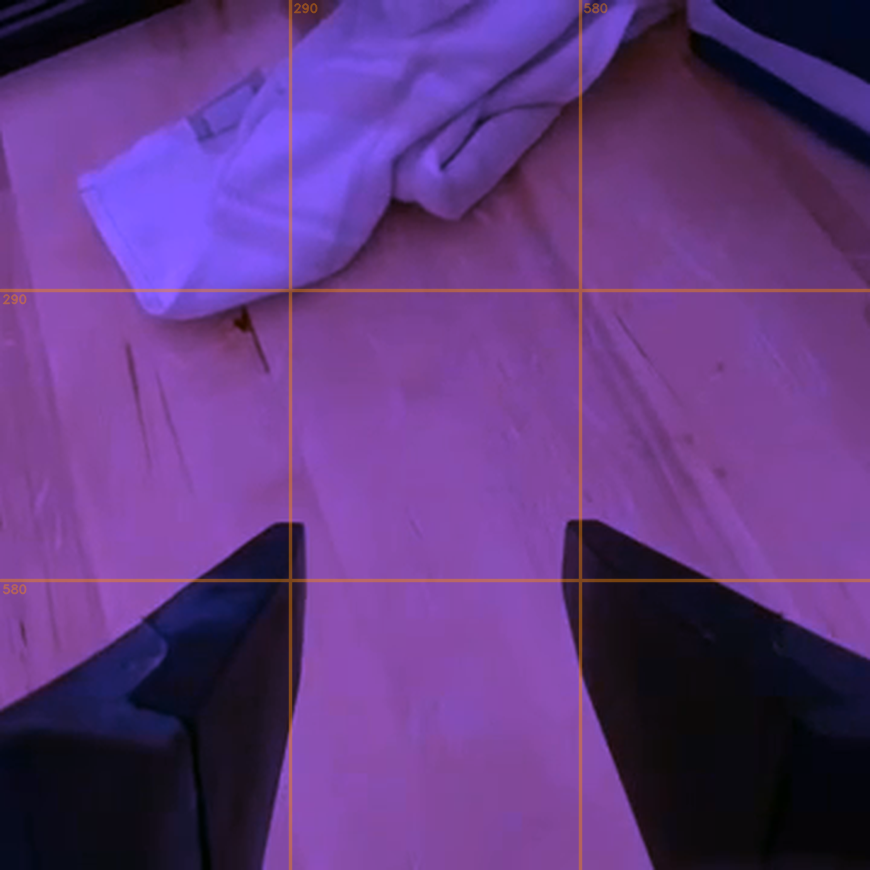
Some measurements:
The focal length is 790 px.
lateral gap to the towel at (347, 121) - 1.8 centimeters to the left
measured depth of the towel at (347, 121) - 31.5 centimeters
